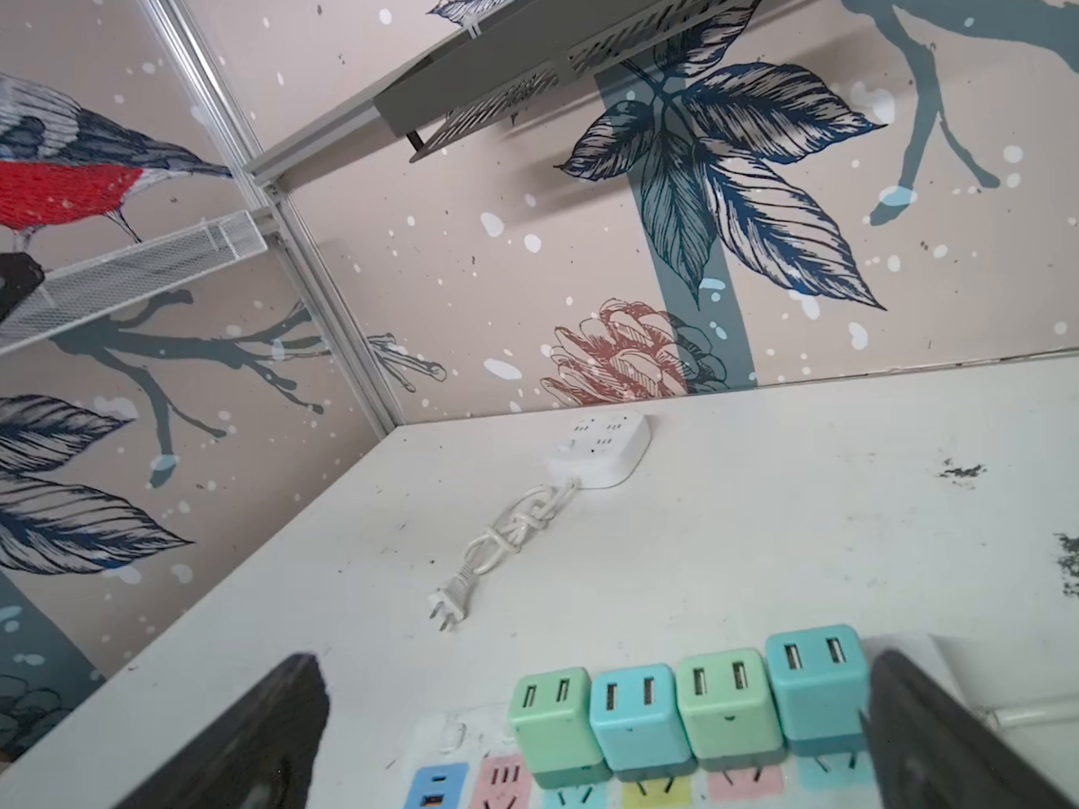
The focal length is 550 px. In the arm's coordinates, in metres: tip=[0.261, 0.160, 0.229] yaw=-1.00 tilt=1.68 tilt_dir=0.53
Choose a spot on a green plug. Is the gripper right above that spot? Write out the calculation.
Green plug: at (551, 696)
Where the gripper would land: below the picture
Error right in the picture ≈ -0.069 m
Error up in the picture ≈ 0.128 m
Picture right, in the arm's axes = (cos(yaw), sin(yaw)) = (cos(-1.00), sin(-1.00)) = (0.540, -0.841)
Picture up, in the arm's axes = (-sin(yaw), cos(yaw)) = (0.841, 0.540)
Move = error right * picture right + error up * picture up = -0.069 * (0.540, -0.841) + 0.128 * (0.841, 0.540) = (0.070, 0.127) m
Target = tip + move = (0.261, 0.160) + (0.070, 0.127) = (0.331, 0.287) m
Length of the move = sqrt(0.070^2 + 0.127^2) = 0.145 m
Lined up (within 0.02 m)? 0.145 >= 0.02, so no
